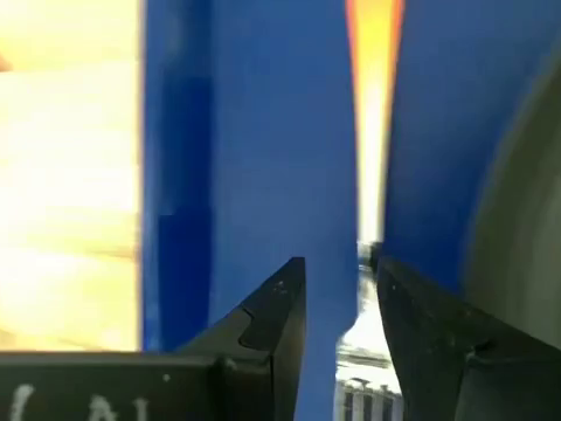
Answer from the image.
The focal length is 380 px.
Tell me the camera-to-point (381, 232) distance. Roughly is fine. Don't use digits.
Thirteen centimetres

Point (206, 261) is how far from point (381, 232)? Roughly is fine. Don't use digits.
Eight centimetres

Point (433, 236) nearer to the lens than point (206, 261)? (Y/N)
Y

